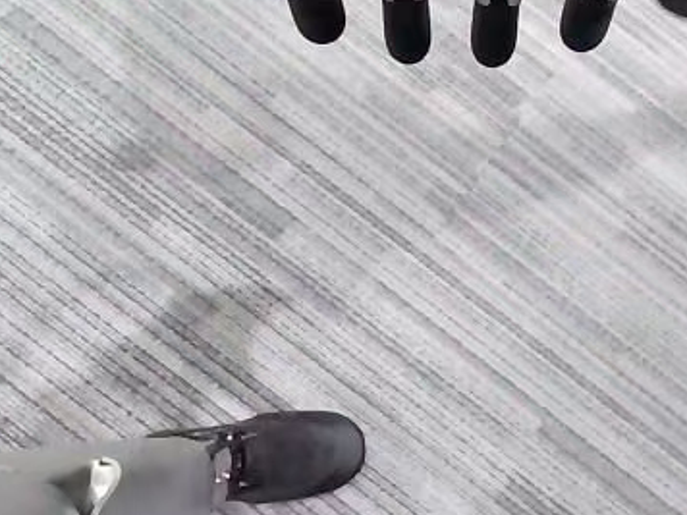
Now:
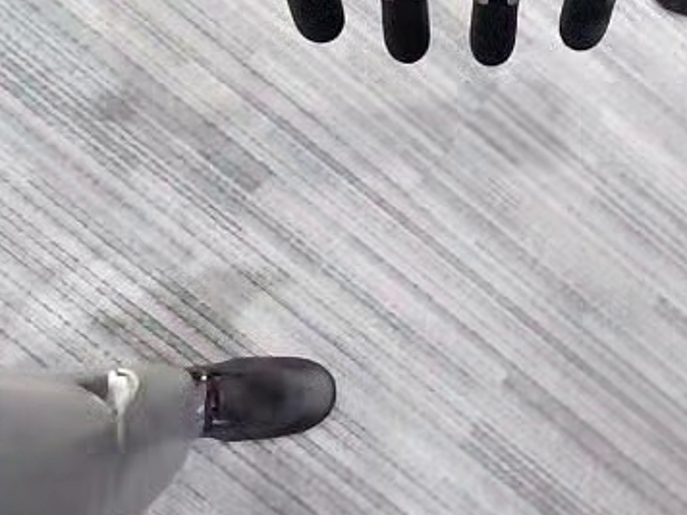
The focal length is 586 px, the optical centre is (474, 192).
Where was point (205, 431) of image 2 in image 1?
[231, 494]
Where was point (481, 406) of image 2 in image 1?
[516, 457]
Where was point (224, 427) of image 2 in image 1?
[251, 489]
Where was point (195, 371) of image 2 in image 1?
[221, 431]
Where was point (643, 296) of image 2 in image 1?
[679, 333]
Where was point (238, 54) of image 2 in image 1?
[258, 98]
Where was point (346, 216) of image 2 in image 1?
[370, 261]
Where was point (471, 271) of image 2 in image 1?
[500, 313]
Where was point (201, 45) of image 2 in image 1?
[221, 91]
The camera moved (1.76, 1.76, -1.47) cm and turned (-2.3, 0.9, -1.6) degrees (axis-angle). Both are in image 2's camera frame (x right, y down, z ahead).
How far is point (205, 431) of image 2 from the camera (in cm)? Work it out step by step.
In image 1: (231, 494)
Lens distortion: small
With the camera's turn undone = (231, 494) rotated by (2.3, -0.9, 1.6) degrees = (217, 460)
Disparity in y = 460 - 431 = 29 px
Pixels from centre = 460 - 192 = 268 px
Depth = (focal length × move down - pixels from centre × move ahead) / disparity = (586 × 1.76 - 268 × (-1.47)) / 29 = (1031.36 - (-393.96)) / 29 = 1425.32 / 29 = 49.1 cm
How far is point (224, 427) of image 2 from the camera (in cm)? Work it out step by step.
In image 1: (251, 489)
Lens distortion: small
With the camera's turn undone = (251, 489) rotated by (2.3, -0.9, 1.6) degrees = (237, 455)
Disparity in y = 455 - 427 = 28 px
Pixels from centre = 455 - 192 = 263 px
Depth = (focal length × move down - pixels from centre × move ahead) / disparity = (586 × 1.76 - 263 × (-1.47)) / 28 = (1031.36 - (-386.61)) / 28 = 1417.97 / 28 = 50.6 cm
